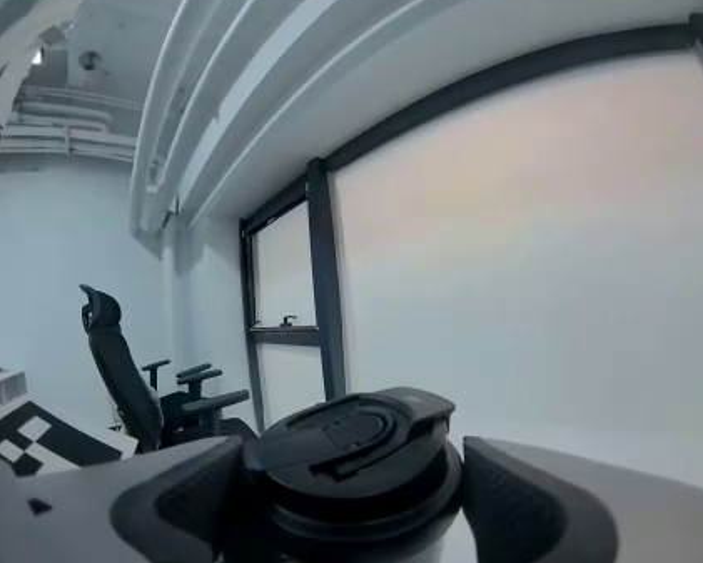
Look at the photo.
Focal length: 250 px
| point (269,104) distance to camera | 114.9 centimetres |
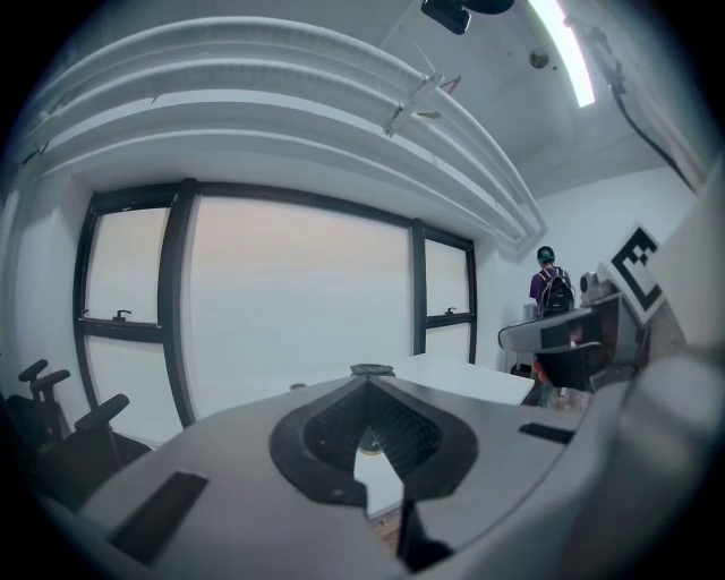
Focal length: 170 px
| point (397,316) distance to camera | 138.1 centimetres |
